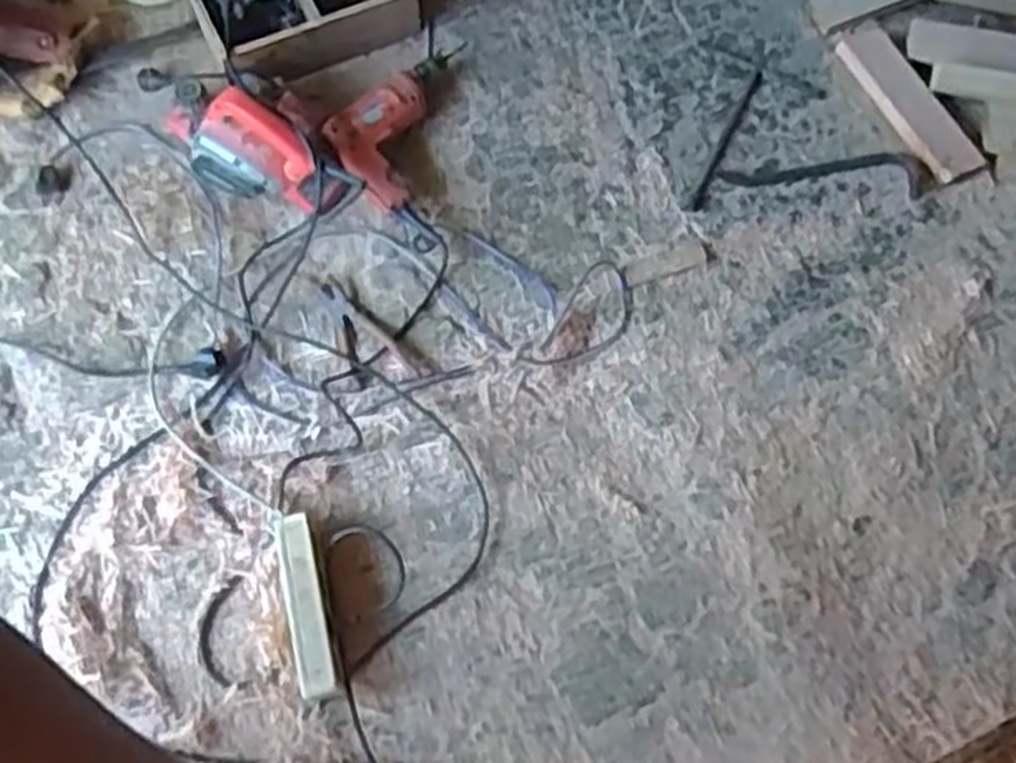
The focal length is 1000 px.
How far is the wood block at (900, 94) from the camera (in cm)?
149.7
